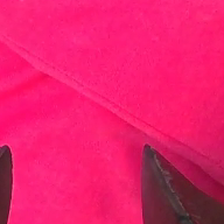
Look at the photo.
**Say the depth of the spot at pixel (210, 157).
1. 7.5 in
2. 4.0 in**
1

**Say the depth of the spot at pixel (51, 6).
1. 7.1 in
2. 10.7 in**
1

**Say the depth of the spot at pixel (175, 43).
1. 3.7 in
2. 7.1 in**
2

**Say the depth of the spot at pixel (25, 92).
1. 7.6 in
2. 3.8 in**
1

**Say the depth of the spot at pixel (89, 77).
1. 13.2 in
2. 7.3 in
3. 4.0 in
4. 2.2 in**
2

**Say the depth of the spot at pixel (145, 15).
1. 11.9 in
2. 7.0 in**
2

